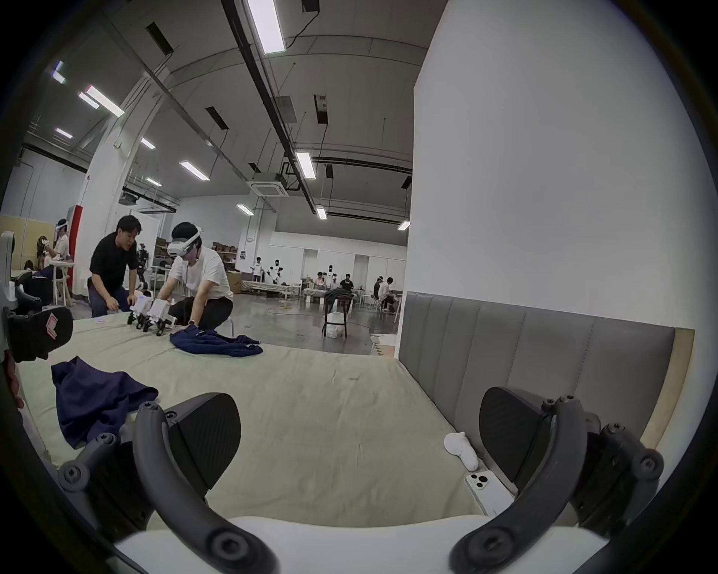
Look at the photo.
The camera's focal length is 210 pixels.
Q: Answer this for the image: point <305, 169> closer to the camera than point <280, 251>?
A: Yes
Q: Give me the depth of point <436, 412>. (in m) A rough figure will do.
A: Approximately 0.6 meters
Q: I'm trying to figure out if point <292, 331> or point <200, 185> is closer to the camera. Which?
A: Point <292, 331>
Q: For this image, determine the depth of point <186, 202>. (in m) A rough figure will do.
A: Approximately 7.3 meters
